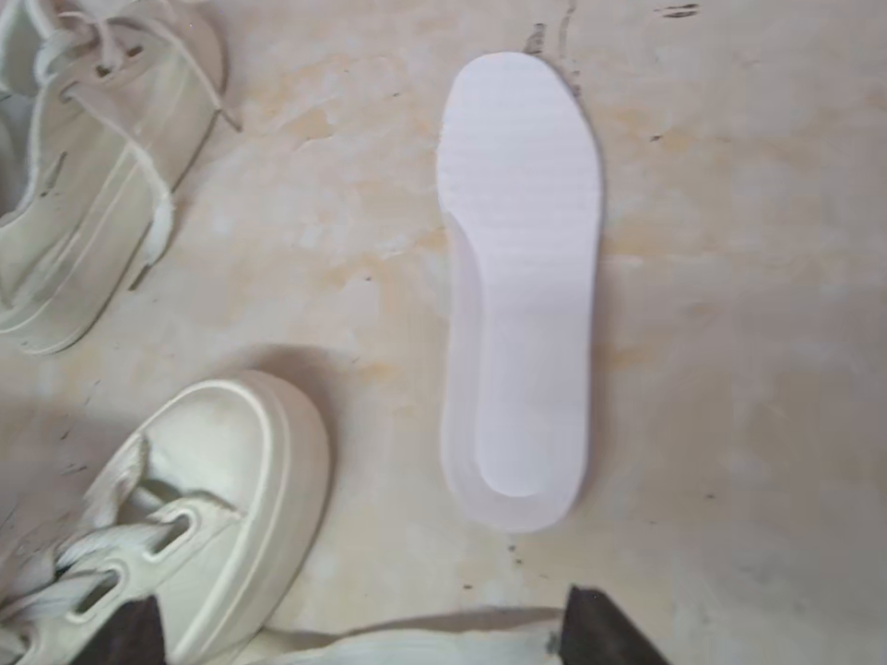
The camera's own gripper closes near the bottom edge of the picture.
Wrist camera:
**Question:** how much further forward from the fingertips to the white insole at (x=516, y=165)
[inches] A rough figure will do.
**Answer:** 10 in.

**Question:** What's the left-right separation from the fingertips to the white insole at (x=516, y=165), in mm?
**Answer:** 82 mm right.

